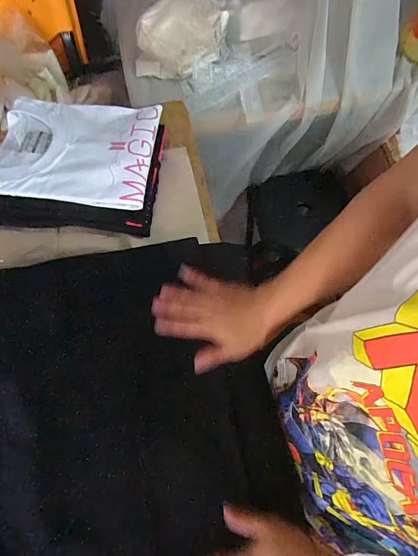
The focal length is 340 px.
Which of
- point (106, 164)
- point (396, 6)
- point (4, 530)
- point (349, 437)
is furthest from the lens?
point (396, 6)

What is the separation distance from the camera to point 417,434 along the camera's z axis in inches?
8.88

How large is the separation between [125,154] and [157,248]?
0.504ft

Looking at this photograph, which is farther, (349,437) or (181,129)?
(181,129)

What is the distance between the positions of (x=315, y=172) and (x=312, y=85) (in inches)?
9.03

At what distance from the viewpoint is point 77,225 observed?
0.573 m

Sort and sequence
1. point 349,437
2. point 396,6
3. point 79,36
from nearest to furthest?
point 349,437 < point 396,6 < point 79,36

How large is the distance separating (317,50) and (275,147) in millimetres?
226

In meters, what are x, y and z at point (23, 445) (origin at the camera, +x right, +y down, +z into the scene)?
(-0.248, 0.225, 0.430)

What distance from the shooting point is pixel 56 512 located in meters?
0.399

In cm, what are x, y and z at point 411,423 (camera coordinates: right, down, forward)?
(13.9, 10.0, 22.9)

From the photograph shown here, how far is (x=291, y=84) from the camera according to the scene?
0.833 m

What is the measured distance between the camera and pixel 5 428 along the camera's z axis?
1.431 feet

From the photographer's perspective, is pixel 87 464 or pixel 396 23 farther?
pixel 396 23

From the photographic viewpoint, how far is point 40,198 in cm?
51.9

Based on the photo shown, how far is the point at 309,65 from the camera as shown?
883mm

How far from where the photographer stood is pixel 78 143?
55.3cm

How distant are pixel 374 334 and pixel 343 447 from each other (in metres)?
0.141

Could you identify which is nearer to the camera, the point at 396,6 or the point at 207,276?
the point at 207,276

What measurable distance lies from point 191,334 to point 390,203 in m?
0.298

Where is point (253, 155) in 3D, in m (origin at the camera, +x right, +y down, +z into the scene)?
(0.112, -0.314, 0.909)

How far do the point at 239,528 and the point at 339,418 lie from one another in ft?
0.663

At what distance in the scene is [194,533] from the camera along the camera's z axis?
0.391 meters
